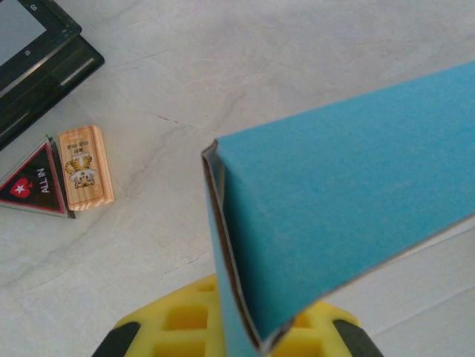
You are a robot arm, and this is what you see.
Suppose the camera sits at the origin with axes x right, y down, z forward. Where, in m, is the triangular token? [-0.151, 0.006, 0.218]
